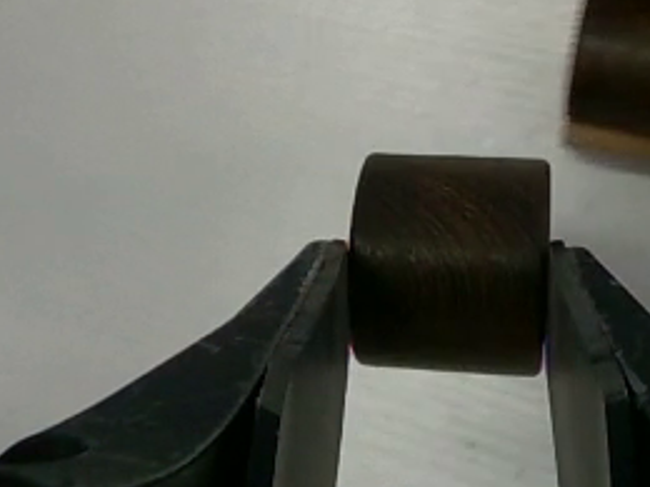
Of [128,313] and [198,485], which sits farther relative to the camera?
[128,313]

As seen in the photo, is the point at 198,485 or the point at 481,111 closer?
the point at 198,485

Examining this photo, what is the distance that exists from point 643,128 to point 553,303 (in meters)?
0.101

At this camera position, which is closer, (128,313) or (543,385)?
(543,385)

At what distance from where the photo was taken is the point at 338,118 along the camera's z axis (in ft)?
0.912

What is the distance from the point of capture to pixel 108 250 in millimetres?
301

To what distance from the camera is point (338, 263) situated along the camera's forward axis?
0.139 m

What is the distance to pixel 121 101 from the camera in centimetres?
29.6

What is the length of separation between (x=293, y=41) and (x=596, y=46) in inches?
3.85

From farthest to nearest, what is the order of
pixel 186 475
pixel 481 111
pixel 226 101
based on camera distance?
pixel 226 101 > pixel 481 111 > pixel 186 475

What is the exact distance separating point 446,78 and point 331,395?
155mm

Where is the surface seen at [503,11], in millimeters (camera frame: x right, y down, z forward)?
(49, -64, 262)

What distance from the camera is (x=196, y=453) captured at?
0.245 feet

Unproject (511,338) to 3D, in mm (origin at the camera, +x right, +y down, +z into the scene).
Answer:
(28, 14, 148)

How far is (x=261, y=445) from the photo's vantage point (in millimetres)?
89

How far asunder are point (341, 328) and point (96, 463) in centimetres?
7.0

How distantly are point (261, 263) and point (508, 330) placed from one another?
0.148m

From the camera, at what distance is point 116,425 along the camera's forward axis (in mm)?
85

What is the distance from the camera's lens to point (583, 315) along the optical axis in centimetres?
11.0

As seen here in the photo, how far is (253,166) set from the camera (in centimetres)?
28.6

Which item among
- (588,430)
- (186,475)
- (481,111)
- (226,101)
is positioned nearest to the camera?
(186,475)

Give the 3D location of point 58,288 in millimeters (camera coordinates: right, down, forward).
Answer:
(-78, 13, 307)
